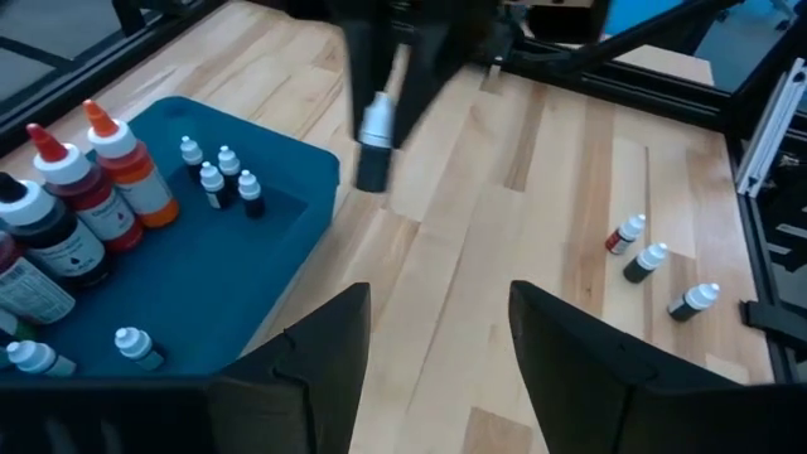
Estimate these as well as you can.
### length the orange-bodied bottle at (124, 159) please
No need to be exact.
about 114 millimetres

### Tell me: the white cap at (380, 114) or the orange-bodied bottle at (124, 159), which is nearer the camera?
the white cap

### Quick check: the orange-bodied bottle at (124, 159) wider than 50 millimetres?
no

